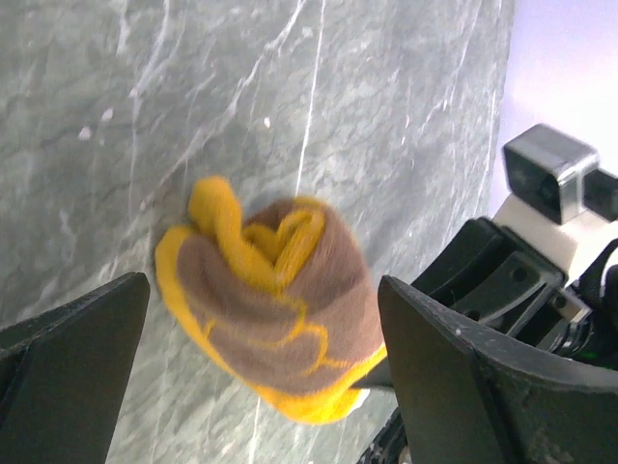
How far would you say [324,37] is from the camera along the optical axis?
0.764 ft

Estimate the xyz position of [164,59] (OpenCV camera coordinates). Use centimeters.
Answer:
(-5.6, -6.7, 15.8)

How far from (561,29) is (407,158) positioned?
338 mm

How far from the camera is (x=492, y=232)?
244 millimetres

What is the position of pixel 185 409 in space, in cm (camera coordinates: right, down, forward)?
(-6.3, 9.0, 20.7)

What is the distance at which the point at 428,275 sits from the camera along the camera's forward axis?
25.3 centimetres

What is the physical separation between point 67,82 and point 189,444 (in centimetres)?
18.3

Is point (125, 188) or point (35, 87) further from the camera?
point (125, 188)

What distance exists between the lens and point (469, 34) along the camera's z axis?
40.5cm

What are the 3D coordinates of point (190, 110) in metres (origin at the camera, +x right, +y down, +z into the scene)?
(-0.050, -0.051, 0.172)

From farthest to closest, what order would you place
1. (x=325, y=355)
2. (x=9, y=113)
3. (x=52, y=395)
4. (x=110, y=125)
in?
(x=325, y=355)
(x=110, y=125)
(x=9, y=113)
(x=52, y=395)

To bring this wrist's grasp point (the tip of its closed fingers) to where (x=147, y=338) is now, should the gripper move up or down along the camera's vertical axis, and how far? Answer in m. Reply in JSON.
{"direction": "down", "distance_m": 0.029}

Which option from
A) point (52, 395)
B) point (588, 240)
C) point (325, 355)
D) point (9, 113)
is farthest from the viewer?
point (588, 240)

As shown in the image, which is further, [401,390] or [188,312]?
[188,312]

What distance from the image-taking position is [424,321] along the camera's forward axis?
0.11m

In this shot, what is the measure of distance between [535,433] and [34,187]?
0.482 ft

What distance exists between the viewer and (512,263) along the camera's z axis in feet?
0.75

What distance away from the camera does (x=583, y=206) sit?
0.723 feet

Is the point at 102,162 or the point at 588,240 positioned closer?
the point at 102,162

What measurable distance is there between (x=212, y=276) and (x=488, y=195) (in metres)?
0.52

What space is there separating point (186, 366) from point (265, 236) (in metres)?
0.08

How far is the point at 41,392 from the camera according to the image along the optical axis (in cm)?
8.0

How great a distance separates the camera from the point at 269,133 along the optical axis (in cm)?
21.4

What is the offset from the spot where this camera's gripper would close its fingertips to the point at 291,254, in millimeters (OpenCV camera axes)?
(10, -10, 9)

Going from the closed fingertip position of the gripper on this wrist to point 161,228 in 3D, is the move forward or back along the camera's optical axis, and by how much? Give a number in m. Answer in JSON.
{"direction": "forward", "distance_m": 0.024}

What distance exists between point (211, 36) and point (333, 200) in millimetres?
133

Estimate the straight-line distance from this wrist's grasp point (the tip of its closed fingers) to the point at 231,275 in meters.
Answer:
0.02
